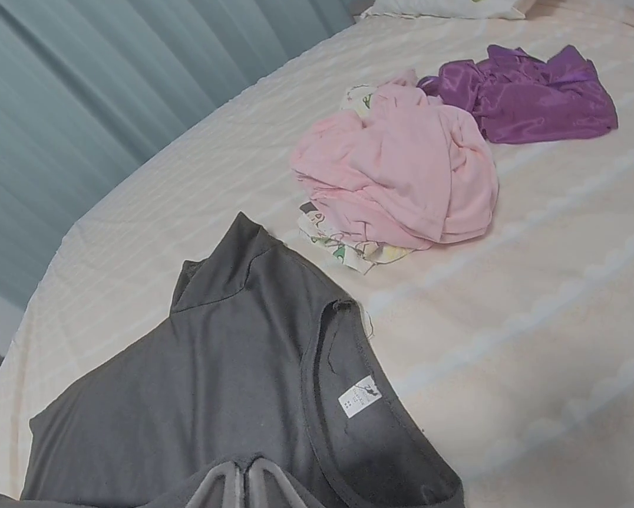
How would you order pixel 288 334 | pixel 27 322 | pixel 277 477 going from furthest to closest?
pixel 27 322 → pixel 288 334 → pixel 277 477

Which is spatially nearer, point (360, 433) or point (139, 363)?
point (360, 433)

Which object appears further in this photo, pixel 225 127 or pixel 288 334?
pixel 225 127

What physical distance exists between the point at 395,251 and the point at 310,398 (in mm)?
159

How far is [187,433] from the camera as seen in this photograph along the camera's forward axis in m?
0.249

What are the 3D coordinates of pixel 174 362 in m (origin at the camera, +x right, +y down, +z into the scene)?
(-0.169, 0.129, 0.322)

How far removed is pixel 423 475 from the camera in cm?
16.9

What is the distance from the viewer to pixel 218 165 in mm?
680

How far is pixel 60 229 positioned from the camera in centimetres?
148.2

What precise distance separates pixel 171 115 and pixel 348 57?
0.964 m

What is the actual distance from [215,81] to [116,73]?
0.465 m

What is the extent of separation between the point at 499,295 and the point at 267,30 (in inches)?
58.35

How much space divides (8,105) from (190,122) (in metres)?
0.973

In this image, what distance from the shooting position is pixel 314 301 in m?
0.289

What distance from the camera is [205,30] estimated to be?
1.158 m

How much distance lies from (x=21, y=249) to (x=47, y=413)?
6.168 feet

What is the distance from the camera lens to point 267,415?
23.8cm

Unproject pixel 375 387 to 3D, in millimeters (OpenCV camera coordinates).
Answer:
(48, 101, 225)

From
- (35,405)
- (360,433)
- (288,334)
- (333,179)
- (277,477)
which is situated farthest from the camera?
(35,405)

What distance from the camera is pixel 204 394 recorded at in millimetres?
275

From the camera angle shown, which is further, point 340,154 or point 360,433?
point 340,154

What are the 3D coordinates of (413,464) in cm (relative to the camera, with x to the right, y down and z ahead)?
(7.2, 13.5, 17.6)

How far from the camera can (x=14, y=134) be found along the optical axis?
42.04 inches
